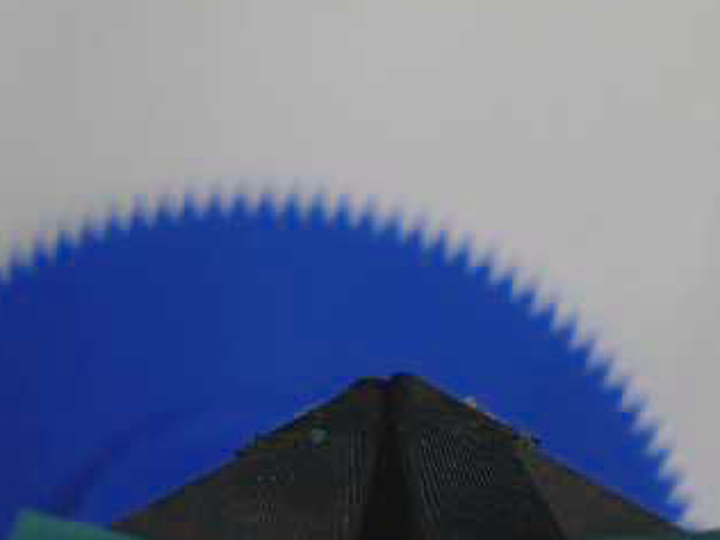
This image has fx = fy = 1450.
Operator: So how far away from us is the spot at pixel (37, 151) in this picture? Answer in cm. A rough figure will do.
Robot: 28 cm
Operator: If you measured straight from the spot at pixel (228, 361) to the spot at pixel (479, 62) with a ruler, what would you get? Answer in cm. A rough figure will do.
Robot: 9 cm
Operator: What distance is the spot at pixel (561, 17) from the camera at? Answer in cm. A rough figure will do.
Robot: 30 cm
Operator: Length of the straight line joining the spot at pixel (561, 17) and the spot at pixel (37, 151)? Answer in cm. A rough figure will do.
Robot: 11 cm
